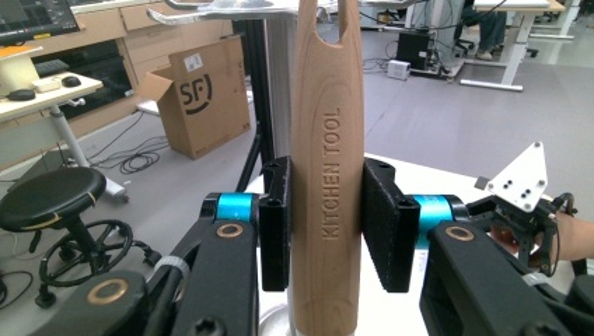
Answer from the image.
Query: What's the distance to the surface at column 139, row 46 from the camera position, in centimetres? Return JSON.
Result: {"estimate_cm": 245.2}
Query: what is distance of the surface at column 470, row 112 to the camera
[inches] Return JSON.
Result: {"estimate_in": 90.1}
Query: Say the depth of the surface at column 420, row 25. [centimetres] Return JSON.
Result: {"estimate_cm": 298.0}
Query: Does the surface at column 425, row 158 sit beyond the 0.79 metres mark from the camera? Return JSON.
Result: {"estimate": true}
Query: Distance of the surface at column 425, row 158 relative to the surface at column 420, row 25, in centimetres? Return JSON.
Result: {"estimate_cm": 185.3}
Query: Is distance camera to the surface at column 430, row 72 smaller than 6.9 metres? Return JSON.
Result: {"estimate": true}
